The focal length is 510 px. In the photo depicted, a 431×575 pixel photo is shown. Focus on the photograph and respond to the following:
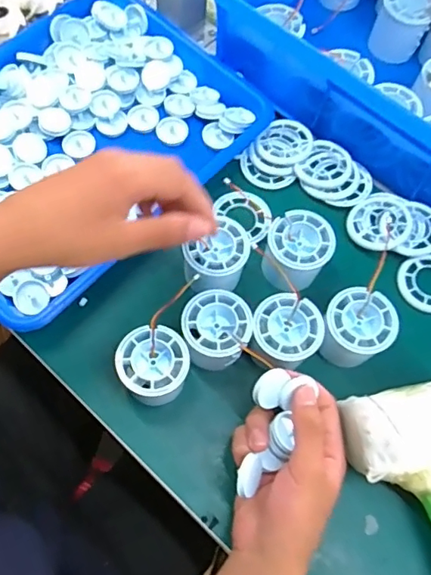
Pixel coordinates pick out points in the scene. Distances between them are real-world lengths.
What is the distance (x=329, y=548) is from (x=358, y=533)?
2.8 cm

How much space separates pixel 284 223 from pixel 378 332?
118mm

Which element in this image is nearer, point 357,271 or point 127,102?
point 357,271

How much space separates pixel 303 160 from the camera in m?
0.517

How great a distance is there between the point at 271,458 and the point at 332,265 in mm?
199

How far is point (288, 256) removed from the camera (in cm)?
43.5

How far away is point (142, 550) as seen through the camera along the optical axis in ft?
1.805

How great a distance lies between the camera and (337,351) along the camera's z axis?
0.435 meters

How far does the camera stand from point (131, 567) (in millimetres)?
541

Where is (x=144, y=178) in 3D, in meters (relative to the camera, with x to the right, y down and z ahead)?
(-0.045, -0.067, 0.326)

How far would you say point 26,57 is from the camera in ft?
1.728

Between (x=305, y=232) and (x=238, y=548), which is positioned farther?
(x=305, y=232)

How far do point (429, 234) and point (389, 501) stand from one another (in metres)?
0.239

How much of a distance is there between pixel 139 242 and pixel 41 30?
350 millimetres

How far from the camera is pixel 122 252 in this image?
0.325 m

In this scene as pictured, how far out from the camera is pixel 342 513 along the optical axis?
0.399 meters

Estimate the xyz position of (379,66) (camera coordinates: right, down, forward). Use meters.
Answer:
(0.181, -0.243, 0.600)

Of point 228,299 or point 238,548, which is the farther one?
point 228,299

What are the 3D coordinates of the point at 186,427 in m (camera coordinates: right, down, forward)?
(-0.024, 0.116, 0.418)

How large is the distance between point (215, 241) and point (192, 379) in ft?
0.389

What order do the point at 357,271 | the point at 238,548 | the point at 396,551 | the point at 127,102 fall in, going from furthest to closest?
the point at 127,102 > the point at 357,271 > the point at 396,551 > the point at 238,548

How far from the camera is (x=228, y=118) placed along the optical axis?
536 millimetres

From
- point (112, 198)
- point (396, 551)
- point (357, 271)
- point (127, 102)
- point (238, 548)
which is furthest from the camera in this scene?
point (127, 102)
